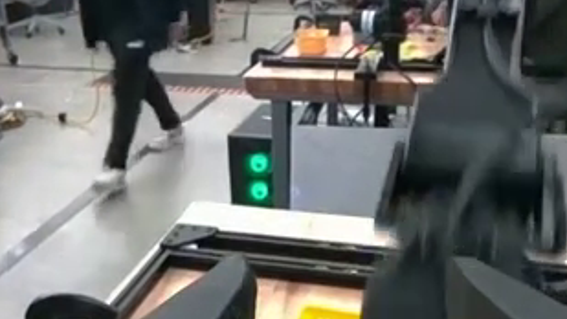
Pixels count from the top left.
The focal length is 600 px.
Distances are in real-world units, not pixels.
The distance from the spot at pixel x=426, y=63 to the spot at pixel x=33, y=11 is 574cm.
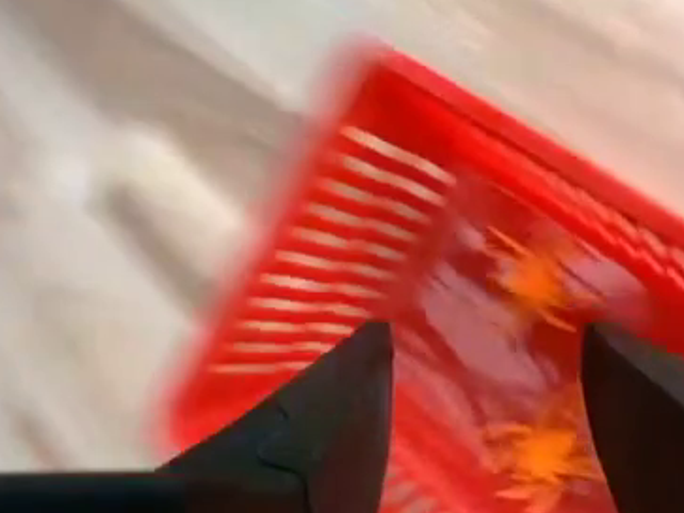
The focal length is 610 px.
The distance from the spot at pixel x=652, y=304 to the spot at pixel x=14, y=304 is 27cm.
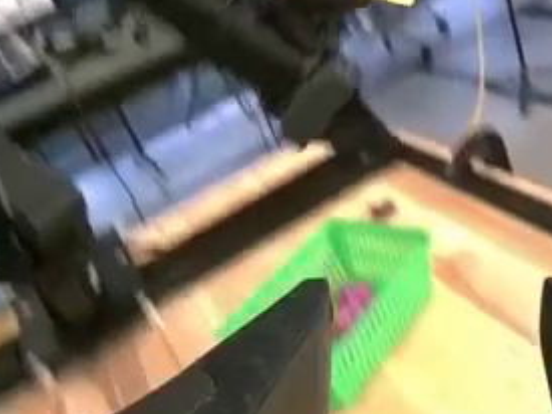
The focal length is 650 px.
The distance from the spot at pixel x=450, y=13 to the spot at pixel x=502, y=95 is 122cm.
